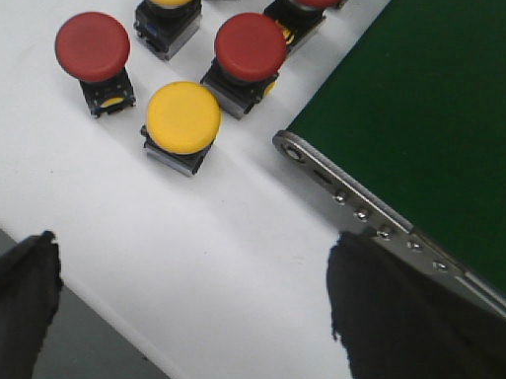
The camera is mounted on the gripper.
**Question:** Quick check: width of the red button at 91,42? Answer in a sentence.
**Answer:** The red button at 91,42 is roughly 3.7 centimetres across.

